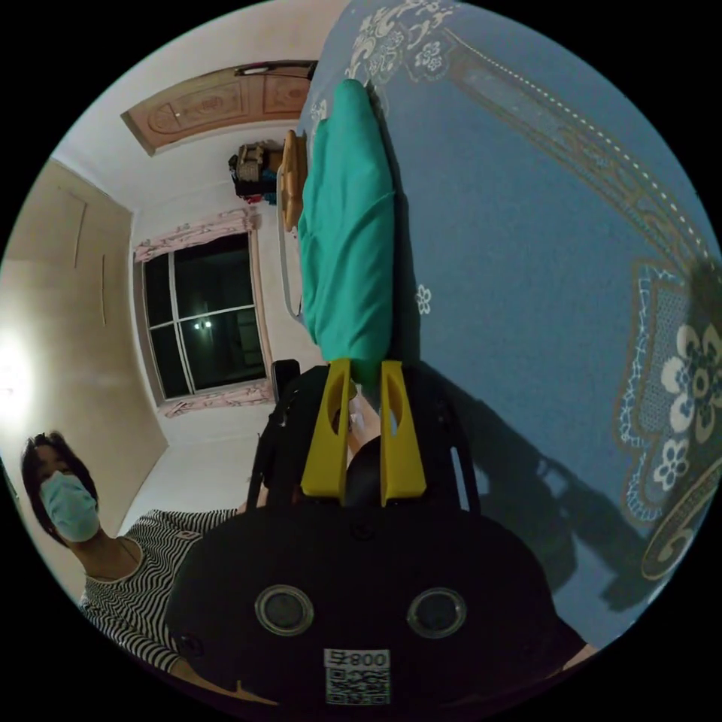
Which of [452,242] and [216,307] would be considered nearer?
[452,242]

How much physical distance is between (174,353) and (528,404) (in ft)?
17.929

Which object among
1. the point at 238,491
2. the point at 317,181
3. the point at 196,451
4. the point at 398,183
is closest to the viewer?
the point at 398,183

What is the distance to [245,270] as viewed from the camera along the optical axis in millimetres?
3562

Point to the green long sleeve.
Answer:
(347,248)

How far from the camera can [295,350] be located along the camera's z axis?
4090 millimetres

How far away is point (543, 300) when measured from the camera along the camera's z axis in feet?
0.308

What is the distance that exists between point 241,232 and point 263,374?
2917 mm

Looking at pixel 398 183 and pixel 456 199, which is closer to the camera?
pixel 456 199

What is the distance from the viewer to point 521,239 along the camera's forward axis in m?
0.096

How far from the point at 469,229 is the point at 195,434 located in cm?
539.3

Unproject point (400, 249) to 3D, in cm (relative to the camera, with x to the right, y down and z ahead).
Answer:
(4.2, -13.9, 22.0)

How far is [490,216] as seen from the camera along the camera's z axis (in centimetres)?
10.9

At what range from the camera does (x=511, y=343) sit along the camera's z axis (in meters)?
0.121

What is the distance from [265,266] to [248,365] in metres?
2.082

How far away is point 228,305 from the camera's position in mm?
3682

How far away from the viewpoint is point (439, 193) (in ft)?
0.472

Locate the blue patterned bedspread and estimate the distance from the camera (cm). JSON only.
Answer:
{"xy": [527, 263], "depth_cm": 9.7}

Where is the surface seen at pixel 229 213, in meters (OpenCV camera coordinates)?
(-2.494, -2.874, 2.817)

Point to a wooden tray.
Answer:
(292, 180)
